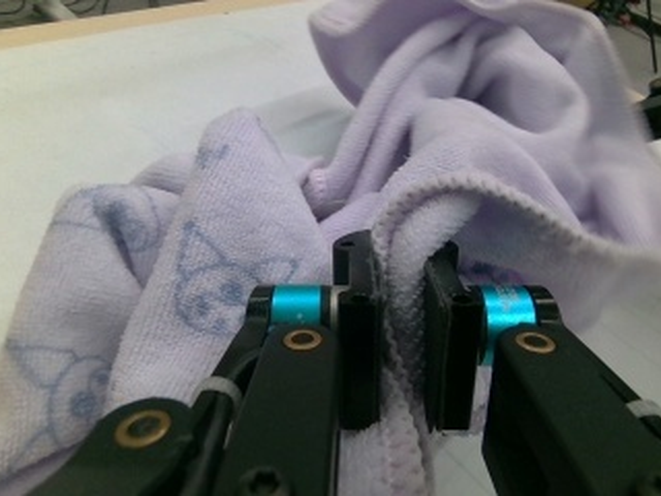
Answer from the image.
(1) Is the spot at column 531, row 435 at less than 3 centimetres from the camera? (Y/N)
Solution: N
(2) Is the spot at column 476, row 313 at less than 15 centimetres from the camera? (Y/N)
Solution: Y
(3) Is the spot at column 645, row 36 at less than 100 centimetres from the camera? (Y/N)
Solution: N
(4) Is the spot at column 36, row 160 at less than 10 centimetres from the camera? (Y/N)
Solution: N
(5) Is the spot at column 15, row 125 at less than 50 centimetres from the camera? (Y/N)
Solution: Y
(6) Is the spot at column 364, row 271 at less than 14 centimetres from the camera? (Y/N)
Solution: Y
